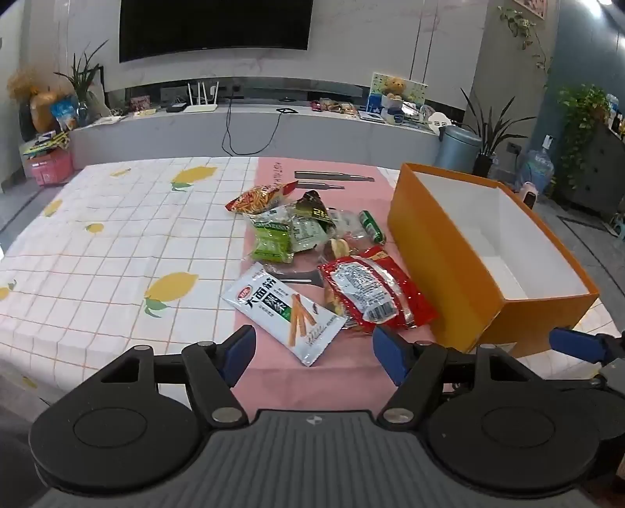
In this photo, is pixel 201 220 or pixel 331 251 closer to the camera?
pixel 331 251

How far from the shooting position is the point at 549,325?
0.249m

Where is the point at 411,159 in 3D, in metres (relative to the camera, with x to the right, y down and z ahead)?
(0.607, -0.629, 1.655)

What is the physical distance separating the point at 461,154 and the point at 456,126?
0.656 ft

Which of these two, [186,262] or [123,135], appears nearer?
[186,262]

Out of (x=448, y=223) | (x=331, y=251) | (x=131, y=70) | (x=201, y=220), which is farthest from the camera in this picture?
(x=131, y=70)

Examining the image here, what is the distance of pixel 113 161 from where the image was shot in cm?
147.3

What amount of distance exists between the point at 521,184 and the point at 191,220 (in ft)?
8.039

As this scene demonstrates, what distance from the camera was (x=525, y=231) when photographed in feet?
1.257

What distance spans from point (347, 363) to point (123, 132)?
1.841m

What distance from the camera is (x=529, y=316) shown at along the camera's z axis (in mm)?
226

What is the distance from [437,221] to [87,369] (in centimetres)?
42.9

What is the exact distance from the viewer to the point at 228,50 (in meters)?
1.354

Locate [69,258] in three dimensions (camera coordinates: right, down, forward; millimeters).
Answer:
(-380, -4, 334)

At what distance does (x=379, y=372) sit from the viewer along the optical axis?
0.904ft

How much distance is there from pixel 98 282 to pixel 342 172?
0.520 meters

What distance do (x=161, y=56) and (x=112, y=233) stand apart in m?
1.660

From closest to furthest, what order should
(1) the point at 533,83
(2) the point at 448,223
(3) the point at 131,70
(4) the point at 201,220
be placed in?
(2) the point at 448,223 → (4) the point at 201,220 → (3) the point at 131,70 → (1) the point at 533,83

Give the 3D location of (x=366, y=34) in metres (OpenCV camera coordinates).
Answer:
(0.319, -1.365, 1.346)

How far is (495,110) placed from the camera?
5.419 ft

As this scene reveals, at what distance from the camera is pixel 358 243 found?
1.367 ft

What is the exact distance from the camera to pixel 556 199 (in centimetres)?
198.7

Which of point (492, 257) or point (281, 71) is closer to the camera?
point (492, 257)
